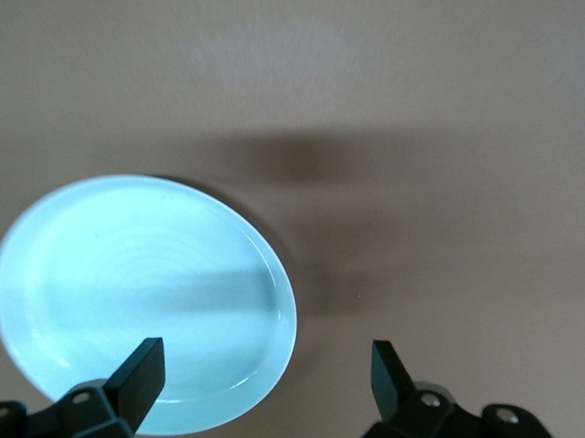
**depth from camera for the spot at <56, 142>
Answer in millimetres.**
Roughly 205 millimetres.

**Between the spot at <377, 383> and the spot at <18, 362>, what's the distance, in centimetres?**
Estimated: 23.7 centimetres.

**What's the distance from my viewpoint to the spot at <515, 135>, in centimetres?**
The spot at <515, 135> sits about 20.5 centimetres away.

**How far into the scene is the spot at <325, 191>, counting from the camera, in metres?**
Looks like 0.215 metres.

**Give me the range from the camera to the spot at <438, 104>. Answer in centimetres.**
Approximately 19.9 centimetres.

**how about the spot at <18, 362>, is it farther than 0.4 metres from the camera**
No

